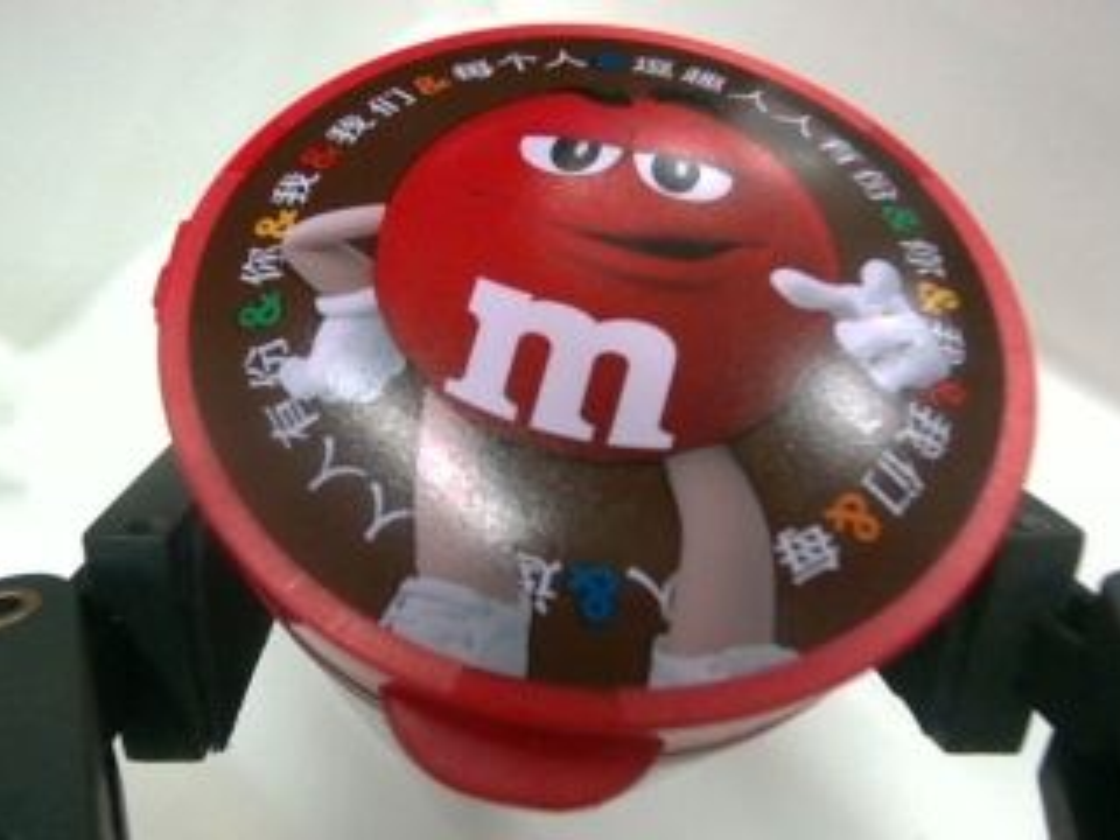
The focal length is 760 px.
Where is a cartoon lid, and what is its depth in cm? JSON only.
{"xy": [593, 351], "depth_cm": 7.0}
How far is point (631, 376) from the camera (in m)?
0.069
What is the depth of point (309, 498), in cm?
6.3
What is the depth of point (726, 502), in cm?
6.4
